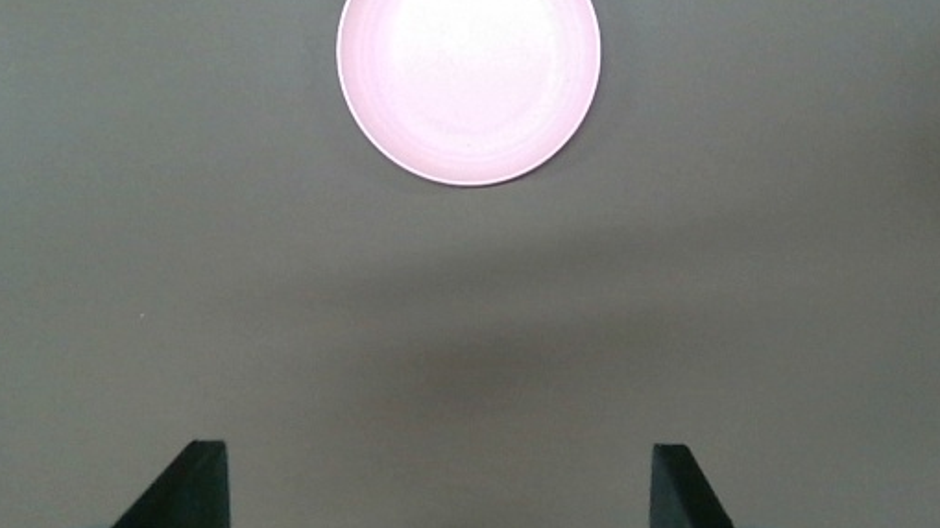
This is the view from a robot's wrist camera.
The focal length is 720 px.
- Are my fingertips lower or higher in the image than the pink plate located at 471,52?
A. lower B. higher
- A
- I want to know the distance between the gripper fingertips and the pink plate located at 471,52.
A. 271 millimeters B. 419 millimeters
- B
